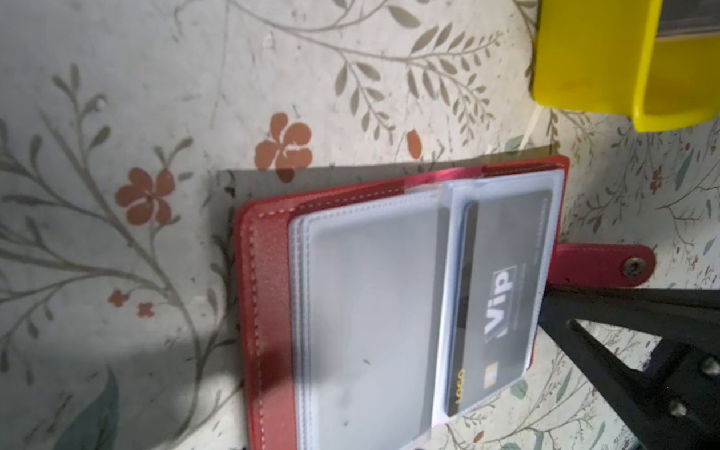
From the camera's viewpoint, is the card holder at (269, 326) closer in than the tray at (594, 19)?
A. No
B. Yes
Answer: B.
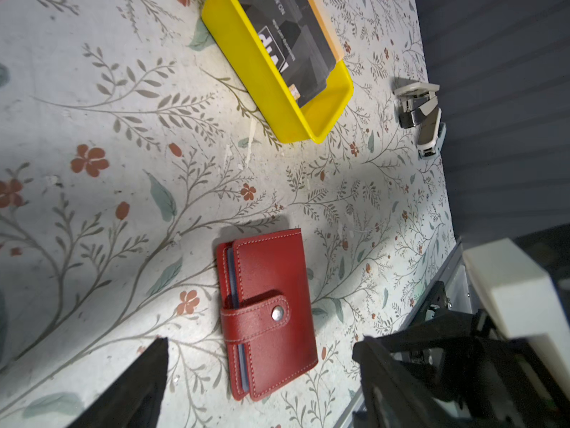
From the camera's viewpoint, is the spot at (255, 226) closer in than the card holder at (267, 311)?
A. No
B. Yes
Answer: A.
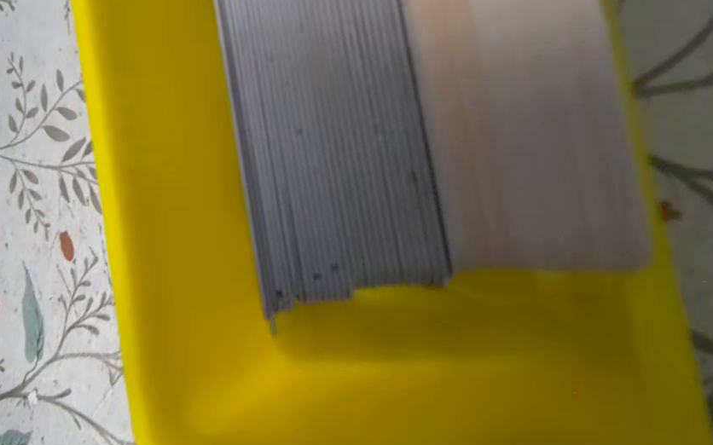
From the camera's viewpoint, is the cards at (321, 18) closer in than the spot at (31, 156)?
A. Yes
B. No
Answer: A.
